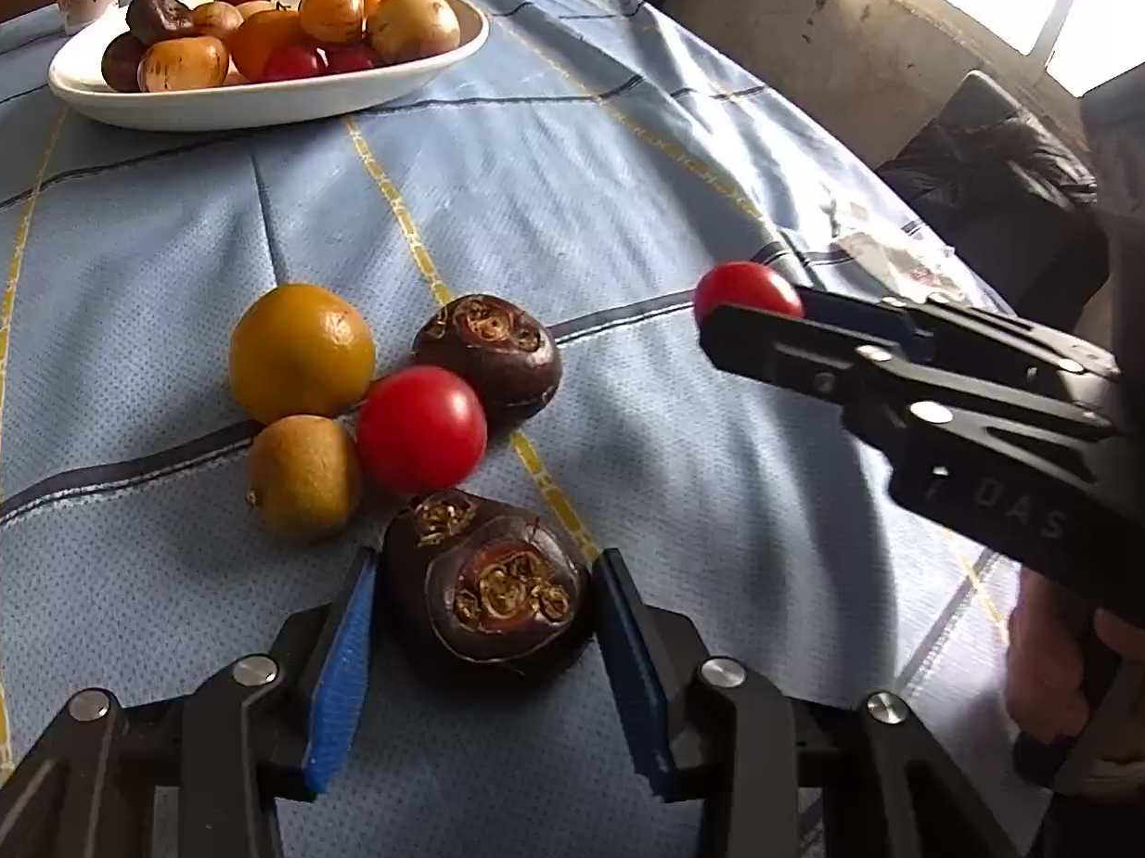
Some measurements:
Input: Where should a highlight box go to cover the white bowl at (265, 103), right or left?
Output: left
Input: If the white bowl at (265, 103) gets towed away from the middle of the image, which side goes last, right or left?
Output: right
